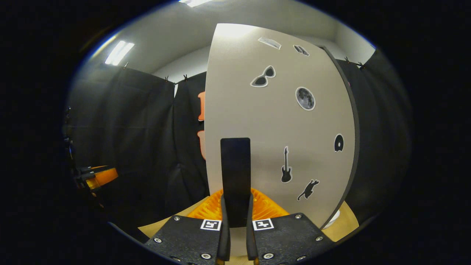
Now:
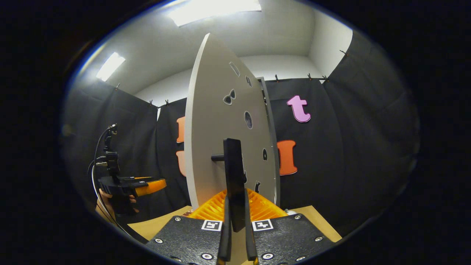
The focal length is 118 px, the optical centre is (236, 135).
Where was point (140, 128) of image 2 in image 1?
[155, 106]
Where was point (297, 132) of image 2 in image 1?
hidden
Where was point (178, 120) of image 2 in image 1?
[199, 94]
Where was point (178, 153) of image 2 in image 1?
[199, 133]
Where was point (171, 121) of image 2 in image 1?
[191, 97]
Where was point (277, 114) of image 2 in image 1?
hidden
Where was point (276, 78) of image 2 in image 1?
hidden
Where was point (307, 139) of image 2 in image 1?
hidden
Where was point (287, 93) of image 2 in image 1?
hidden
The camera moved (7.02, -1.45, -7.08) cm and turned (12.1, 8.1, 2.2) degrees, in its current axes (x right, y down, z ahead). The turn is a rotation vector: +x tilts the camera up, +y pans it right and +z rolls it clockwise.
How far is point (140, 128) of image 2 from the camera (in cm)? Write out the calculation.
Same point in image 1: (155, 106)
Lens distortion: too large to triangulate
Depth ≈ 79.6 cm
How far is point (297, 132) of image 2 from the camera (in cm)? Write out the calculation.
Same point in image 1: hidden, so can't triangulate
Depth ≈ 91.3 cm
